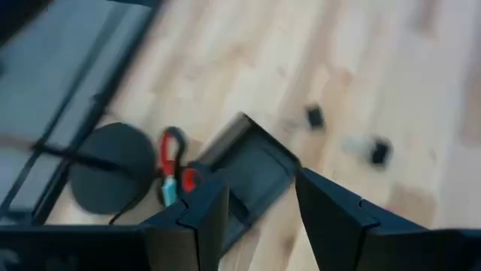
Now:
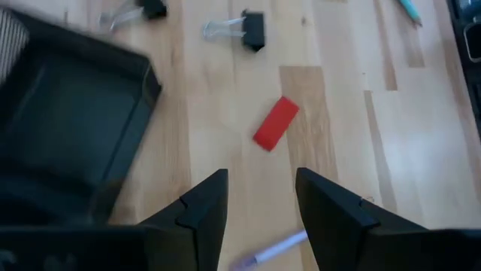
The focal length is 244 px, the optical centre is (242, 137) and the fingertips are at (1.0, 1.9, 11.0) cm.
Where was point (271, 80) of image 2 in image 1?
[382, 190]
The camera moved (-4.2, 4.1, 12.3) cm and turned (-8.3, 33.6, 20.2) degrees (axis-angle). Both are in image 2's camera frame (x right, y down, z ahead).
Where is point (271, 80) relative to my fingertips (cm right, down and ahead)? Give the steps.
Same point in image 1: (382, 190)
Lens distortion: small
Without the rotation = (382, 190) rotated by (8.3, -33.6, -20.2) degrees = (230, 128)
Disparity in y = 128 - 80 = 48 px
Pixels from centre = 128 - 137 = -9 px
Depth = (focal length * move down - pixels from centre * move ahead) / disparity = (244 * 4.1 - (-9) * 12.3) / 48 = (1000.4 - (-110.7)) / 48 = 1111.1 / 48 = 23.1 cm
Right of the camera = (x - centre x) * depth / focal length = (271 - 242) * 23.1 / 244 = 2.7 cm
Down from the camera = (y - centre y) * depth / focal length = (80 - 137) * 23.1 / 244 = -5.4 cm
From the fingertips = (right, down, depth) - fingertips = (2.7, -5.4, 23.1) - (1.0, 1.9, 11.0) = (1.7, -7.3, 12.1) cm
Between the fingers? no
